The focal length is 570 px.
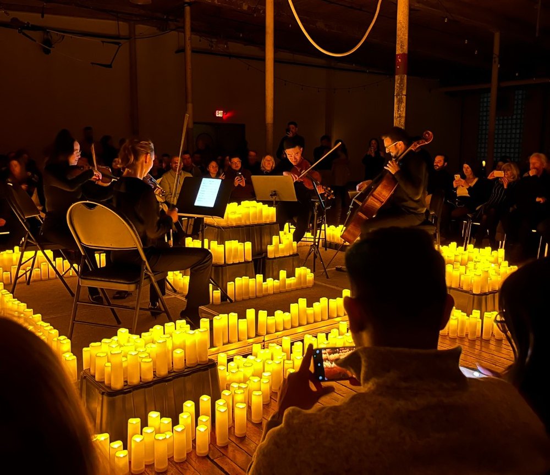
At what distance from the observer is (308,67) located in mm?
13953

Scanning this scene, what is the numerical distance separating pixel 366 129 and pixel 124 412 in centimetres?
1376

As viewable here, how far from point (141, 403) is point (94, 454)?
203cm

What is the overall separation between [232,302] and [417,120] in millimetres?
13328

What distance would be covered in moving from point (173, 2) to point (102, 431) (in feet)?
30.6

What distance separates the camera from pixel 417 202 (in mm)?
4836

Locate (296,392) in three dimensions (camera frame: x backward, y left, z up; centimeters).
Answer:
(-134, -5, -37)

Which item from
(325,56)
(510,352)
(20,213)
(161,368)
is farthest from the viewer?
(325,56)

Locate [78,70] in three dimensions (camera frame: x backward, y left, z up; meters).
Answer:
(-10.65, 3.69, 3.15)

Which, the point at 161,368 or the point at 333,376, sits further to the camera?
the point at 161,368

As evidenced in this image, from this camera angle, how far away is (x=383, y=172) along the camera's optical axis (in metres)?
4.87

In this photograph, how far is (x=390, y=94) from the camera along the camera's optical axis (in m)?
15.7

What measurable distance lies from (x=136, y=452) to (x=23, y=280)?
3.49m

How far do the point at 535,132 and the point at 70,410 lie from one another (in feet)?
53.4

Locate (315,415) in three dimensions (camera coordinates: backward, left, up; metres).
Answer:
(-1.05, -0.07, -0.33)

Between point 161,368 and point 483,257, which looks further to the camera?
point 483,257

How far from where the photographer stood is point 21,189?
503 cm

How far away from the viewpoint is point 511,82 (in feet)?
45.6

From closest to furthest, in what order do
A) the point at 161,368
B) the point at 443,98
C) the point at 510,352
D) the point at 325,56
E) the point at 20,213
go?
the point at 161,368 < the point at 510,352 < the point at 20,213 < the point at 325,56 < the point at 443,98

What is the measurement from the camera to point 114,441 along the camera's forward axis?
94.9 inches

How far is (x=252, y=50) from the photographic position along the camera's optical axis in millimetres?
12875

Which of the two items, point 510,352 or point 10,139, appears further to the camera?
point 10,139

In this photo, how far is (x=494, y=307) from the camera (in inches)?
165
